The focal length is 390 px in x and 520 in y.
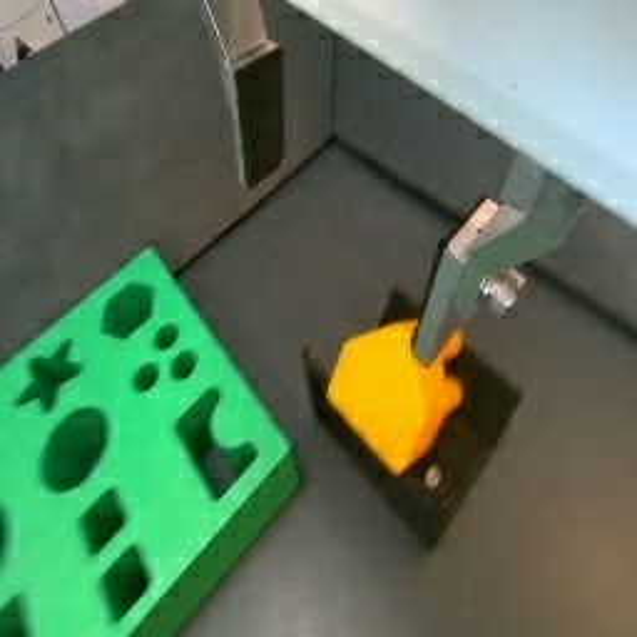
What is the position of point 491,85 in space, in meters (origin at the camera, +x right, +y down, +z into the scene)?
(0.030, -0.030, 0.065)

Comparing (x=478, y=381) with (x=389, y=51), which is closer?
(x=389, y=51)

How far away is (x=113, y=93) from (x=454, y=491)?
1.417 feet

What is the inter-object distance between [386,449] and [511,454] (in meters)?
0.124

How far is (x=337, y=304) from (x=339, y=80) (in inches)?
9.86

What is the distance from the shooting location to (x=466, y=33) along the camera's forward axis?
65 millimetres

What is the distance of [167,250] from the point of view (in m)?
0.427

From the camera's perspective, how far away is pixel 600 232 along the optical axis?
13.21 inches

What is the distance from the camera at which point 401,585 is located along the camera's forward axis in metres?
0.265

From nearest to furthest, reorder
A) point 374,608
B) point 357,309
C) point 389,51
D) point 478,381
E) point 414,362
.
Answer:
point 389,51, point 414,362, point 374,608, point 478,381, point 357,309

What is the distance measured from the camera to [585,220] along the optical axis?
0.342 meters

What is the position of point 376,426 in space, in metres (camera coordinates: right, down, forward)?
(0.041, 0.049, 0.241)

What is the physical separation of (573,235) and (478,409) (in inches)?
6.33

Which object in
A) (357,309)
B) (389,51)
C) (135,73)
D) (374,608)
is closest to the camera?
(389,51)

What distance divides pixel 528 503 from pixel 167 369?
0.933 ft

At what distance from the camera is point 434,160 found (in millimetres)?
426

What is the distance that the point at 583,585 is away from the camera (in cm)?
25.1

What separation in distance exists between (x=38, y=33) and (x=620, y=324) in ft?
2.280

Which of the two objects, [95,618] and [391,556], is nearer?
[95,618]

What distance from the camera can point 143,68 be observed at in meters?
0.416

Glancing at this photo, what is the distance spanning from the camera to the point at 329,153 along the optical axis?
50.8 centimetres

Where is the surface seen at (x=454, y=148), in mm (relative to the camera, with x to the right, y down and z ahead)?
(152, -138, 413)
